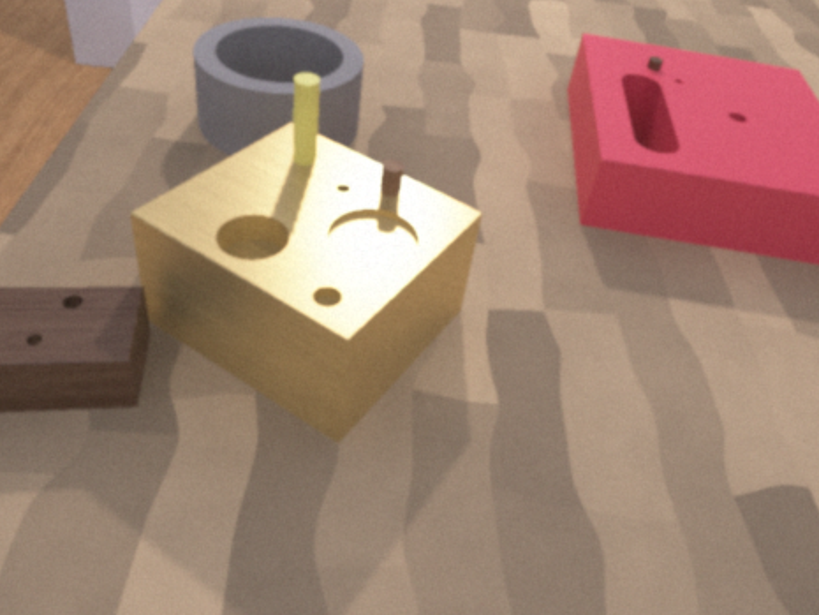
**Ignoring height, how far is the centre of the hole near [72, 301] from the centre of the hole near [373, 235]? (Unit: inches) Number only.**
4.7

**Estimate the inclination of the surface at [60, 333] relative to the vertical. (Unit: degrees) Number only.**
90

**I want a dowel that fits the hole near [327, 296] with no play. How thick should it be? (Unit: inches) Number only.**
0.4

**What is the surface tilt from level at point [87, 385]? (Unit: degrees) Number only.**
90

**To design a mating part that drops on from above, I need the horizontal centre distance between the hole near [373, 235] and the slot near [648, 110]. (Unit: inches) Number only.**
9.2

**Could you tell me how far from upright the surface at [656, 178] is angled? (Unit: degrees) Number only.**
1

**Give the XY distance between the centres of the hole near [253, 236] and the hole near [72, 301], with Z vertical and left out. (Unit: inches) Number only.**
2.8

